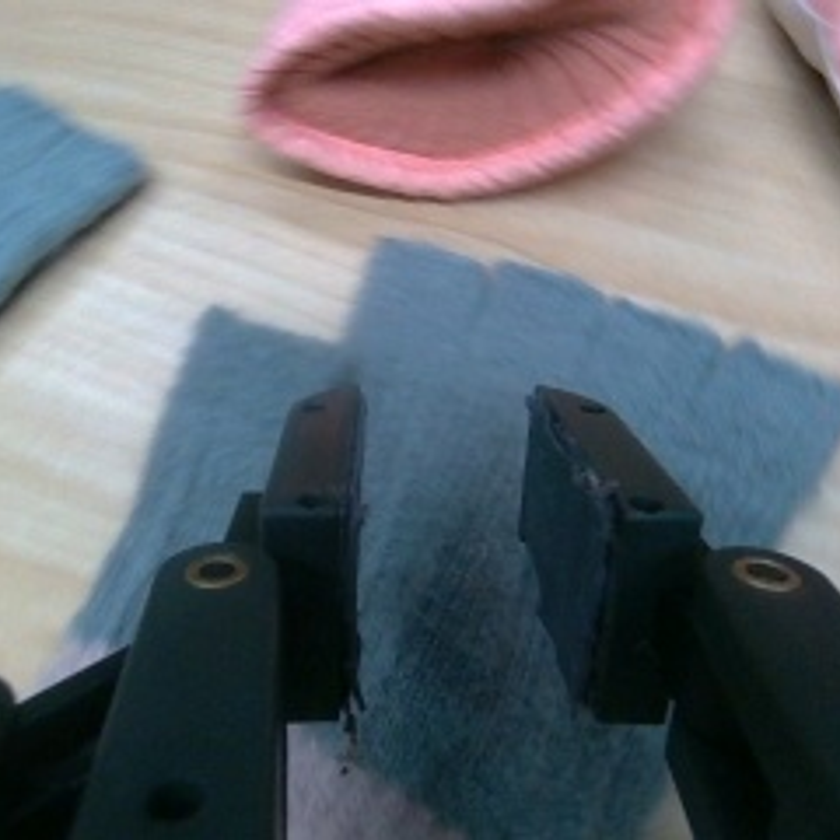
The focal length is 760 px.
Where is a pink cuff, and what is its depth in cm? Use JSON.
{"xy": [428, 96], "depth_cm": 16.4}
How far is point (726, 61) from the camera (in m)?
0.20
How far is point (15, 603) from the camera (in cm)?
13.7
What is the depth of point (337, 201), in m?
0.18
